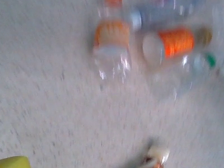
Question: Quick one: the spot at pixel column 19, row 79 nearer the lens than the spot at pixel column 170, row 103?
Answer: yep

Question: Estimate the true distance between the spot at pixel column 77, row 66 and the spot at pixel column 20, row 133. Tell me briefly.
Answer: About 13.1 cm.

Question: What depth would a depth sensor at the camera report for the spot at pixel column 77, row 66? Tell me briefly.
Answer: Somewhere near 36.3 cm.

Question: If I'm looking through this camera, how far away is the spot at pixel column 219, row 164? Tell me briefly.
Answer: Close to 41.2 cm.

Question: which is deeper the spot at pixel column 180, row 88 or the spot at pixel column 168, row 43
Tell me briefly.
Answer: Probably the spot at pixel column 180, row 88.

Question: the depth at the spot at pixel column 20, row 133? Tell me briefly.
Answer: It's 31.5 cm away.

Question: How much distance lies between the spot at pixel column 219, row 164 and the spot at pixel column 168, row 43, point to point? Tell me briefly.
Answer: My estimate is 26.8 cm.

